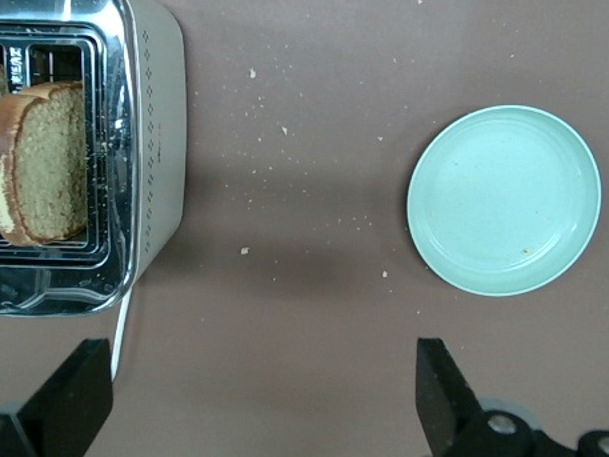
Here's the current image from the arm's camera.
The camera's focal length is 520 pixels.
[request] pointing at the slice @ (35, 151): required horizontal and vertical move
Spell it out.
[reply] left: fifteen centimetres, then up: five centimetres
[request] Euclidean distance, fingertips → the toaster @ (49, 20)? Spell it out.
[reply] twenty-seven centimetres
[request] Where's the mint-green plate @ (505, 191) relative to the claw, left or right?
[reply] right
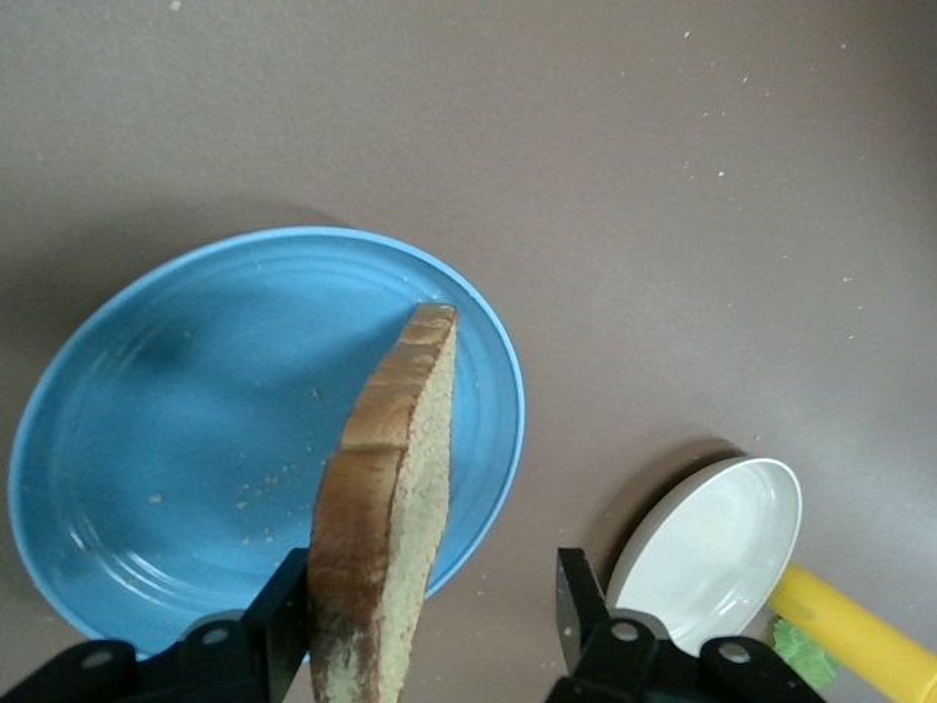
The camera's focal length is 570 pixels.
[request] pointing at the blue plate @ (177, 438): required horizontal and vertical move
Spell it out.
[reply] left: ten centimetres, then up: three centimetres
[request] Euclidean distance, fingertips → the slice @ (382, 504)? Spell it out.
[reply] five centimetres
